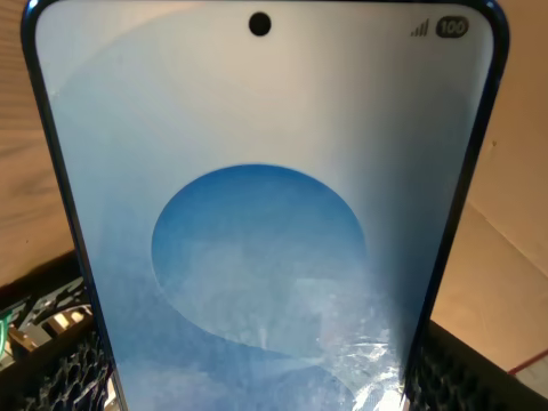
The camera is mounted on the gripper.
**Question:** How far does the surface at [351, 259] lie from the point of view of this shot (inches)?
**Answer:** approximately 2.9 in

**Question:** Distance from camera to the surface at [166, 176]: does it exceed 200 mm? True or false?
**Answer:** false

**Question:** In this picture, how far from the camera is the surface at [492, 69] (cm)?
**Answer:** approximately 5.8 cm

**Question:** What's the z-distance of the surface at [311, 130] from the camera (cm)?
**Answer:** approximately 6.3 cm

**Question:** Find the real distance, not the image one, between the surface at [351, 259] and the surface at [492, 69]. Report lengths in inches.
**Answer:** approximately 1.6 in

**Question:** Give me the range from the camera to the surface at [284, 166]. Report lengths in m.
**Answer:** approximately 0.066 m

